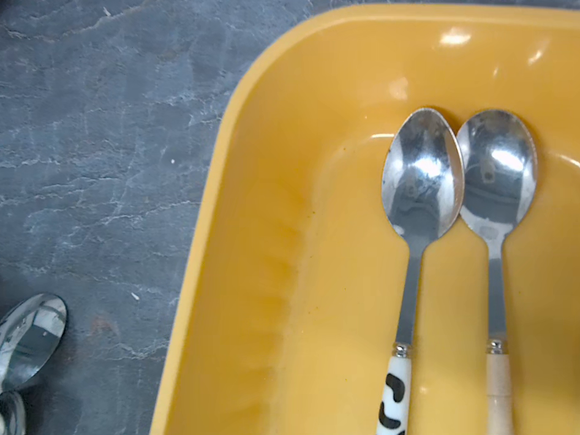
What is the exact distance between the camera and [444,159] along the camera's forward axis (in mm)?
165

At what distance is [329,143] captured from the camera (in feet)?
0.656

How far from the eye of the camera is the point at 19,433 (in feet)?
0.821

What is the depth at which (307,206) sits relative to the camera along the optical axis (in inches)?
7.90

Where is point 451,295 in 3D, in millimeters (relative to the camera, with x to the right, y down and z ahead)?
(71, 32, 171)

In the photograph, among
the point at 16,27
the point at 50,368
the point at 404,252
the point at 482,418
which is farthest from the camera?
the point at 16,27

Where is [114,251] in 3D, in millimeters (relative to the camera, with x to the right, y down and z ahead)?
(-95, 20, 259)

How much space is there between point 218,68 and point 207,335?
154 millimetres

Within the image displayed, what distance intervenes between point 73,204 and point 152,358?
0.333 feet

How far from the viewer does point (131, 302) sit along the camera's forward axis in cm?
24.6

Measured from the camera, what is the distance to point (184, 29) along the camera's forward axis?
27.4cm

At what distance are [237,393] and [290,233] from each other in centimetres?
6.8

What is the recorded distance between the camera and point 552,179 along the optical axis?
16.3 centimetres

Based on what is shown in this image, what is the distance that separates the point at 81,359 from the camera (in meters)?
0.252

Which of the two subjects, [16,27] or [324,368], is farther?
[16,27]

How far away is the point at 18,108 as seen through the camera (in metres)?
0.313

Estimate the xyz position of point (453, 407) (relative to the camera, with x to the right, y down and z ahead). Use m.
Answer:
(0.070, 0.076, 0.159)

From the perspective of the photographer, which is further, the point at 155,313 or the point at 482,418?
the point at 155,313

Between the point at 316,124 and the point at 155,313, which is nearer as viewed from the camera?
the point at 316,124

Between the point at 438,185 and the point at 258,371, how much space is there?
11.0cm

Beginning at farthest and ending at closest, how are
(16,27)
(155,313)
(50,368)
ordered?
(16,27), (50,368), (155,313)

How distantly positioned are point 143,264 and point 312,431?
128 millimetres

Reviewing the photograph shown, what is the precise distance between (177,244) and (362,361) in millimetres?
119
